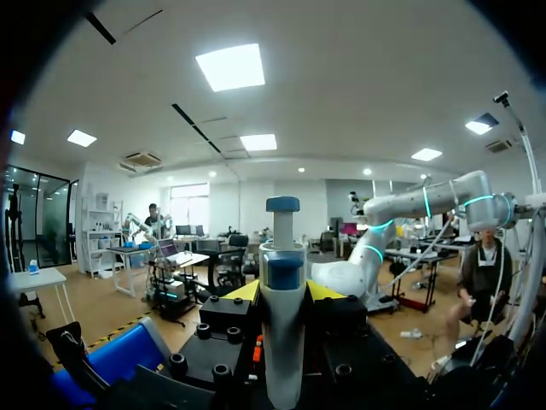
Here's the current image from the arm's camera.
**From the camera's point of view, is the spot at 322,67 more than 0.75 m away?
(1) Yes (2) No**
(1) Yes

**What's the 3D distance the spot at 212,102 to the spot at 357,152?
(1) 6.16 m (2) 1.46 m (3) 3.00 m**
(3) 3.00 m

**Guess how far the spot at 185,126 is from the lens.
(1) 2.22 m (2) 0.55 m (3) 1.11 m (4) 0.27 m**
(1) 2.22 m

**Along the viewing direction, how far away is the spot at 212,102?
(1) 0.68 m (2) 1.10 m (3) 1.79 m (4) 0.42 m**
(3) 1.79 m

**Tell me the distance from the camera to the spot at 272,152.
(1) 2.46 m (2) 1.66 m (3) 3.63 m**
(3) 3.63 m

**Let me know the depth of the spot at 253,160.
(1) 2.03 m (2) 3.79 m**
(2) 3.79 m

**Estimate the distance that separates the spot at 301,60 and the spot at 272,152.
(1) 10.92 m (2) 5.16 m (3) 2.44 m**
(3) 2.44 m

**Looking at this photo, what's the depth of the spot at 301,60?
(1) 0.77 m (2) 1.23 m**
(2) 1.23 m

